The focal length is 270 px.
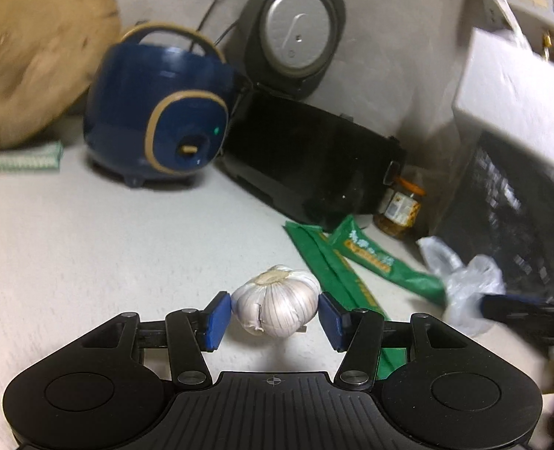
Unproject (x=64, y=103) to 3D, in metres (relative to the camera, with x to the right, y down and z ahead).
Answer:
(-0.308, -0.180, 0.280)

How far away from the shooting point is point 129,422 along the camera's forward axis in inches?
1.56

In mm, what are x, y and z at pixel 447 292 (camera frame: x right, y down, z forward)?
(186, 72, 250)

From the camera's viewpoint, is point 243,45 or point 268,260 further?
point 243,45

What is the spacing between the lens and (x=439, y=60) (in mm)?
528

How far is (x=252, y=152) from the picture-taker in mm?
426

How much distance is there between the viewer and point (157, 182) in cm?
36.5

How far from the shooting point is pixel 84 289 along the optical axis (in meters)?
0.16

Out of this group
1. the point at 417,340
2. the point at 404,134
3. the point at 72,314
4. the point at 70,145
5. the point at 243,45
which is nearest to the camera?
the point at 417,340

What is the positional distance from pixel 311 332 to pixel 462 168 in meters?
0.38

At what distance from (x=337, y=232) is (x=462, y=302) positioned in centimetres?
19.0

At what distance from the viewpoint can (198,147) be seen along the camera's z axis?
32.3 centimetres

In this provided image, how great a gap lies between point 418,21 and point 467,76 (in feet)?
1.05

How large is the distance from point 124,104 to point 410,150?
23.80 inches

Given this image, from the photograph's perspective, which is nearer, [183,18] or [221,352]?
[221,352]

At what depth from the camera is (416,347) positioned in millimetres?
70

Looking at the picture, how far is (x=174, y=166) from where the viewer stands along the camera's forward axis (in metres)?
0.31

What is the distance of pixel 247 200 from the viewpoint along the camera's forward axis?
16.61 inches

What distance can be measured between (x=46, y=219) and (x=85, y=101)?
10.72 inches

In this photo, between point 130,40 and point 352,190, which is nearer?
point 130,40

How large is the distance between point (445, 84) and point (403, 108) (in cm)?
25.2

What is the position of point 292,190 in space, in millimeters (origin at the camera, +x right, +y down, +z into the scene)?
(23, -49, 389)

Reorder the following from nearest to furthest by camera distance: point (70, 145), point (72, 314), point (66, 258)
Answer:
1. point (72, 314)
2. point (66, 258)
3. point (70, 145)
